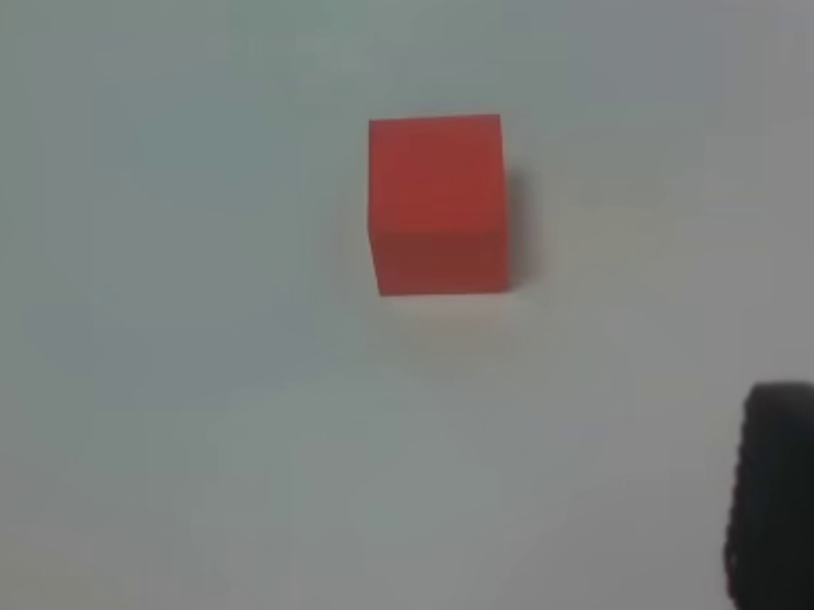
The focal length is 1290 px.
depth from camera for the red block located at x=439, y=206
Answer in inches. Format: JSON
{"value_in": 14.7}
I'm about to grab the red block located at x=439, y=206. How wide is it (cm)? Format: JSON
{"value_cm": 4.0}
